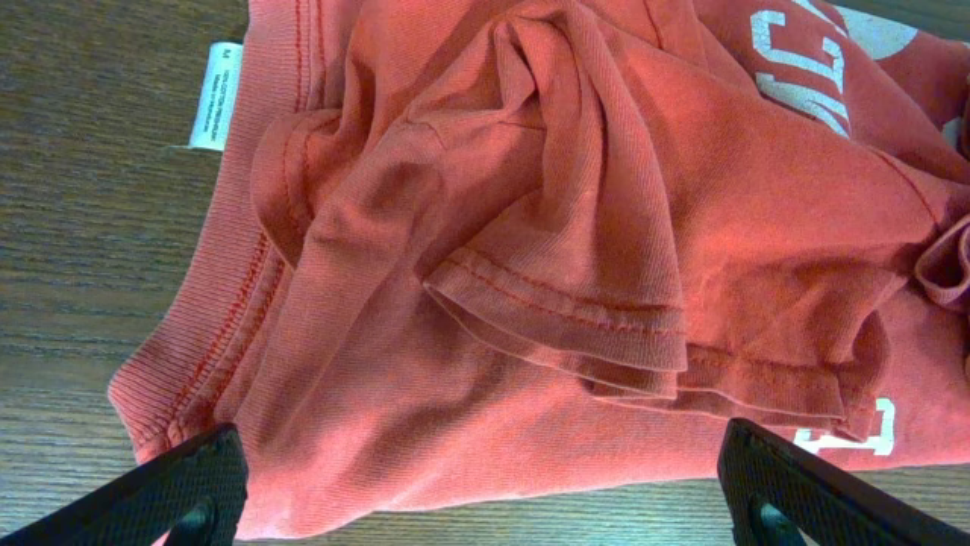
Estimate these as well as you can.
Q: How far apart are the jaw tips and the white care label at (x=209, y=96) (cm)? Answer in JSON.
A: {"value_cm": 13.2}
